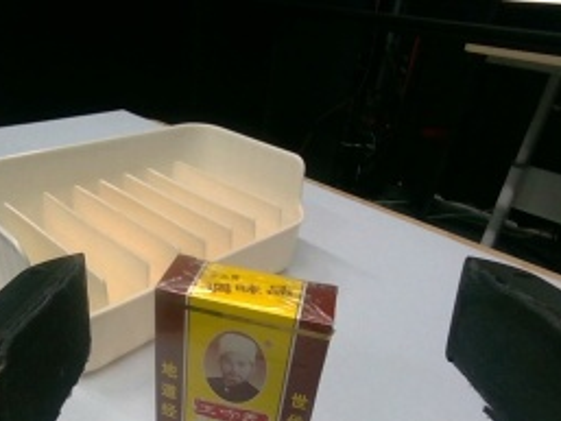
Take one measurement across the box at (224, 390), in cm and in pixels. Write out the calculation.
Real span ~ 5.7 cm
Edges: (156, 377), (310, 408)
Apparent span = sqrt((310 - 156)**2 + (408 - 377)**2) = 157 px
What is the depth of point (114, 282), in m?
0.305
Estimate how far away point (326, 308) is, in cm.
15.3
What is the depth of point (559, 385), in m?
0.069
